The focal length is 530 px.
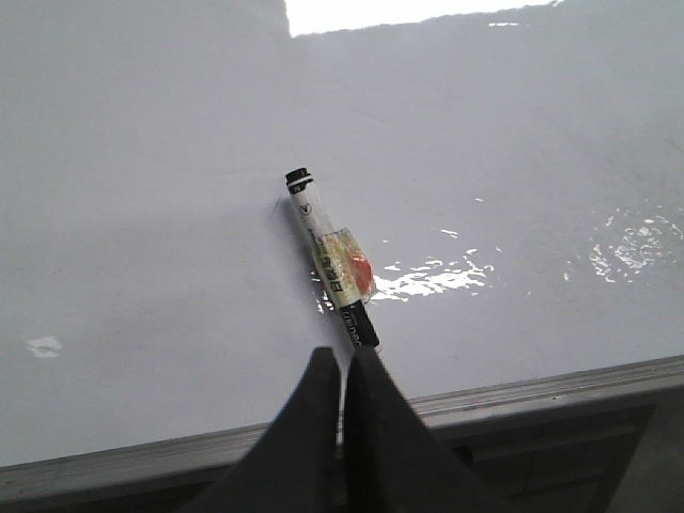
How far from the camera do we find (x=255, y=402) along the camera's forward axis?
30.0cm

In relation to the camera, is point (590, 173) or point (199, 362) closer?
point (199, 362)

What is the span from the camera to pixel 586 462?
46.3 centimetres

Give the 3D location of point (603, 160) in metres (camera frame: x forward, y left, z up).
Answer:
(0.336, -0.165, 0.047)

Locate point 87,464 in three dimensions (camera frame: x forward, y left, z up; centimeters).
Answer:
(28.5, 13.7, -12.3)

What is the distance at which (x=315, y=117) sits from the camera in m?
0.314

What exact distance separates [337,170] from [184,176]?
0.289ft

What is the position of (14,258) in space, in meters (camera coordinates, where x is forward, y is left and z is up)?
(0.288, 0.177, -0.012)

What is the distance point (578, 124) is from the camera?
1.097 ft

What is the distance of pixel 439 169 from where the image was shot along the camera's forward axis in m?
0.322

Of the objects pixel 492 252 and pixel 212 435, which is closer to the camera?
pixel 212 435

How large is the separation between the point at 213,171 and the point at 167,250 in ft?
0.170

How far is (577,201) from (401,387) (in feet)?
0.523

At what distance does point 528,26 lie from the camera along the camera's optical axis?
13.13 inches

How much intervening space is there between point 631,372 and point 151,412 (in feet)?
0.936

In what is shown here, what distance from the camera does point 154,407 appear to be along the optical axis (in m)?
0.292

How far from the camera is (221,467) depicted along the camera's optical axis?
0.970 feet

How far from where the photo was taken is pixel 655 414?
0.420 metres

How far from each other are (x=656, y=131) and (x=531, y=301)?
0.137 m

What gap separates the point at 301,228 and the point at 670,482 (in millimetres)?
461

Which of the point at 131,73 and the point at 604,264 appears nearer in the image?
the point at 131,73
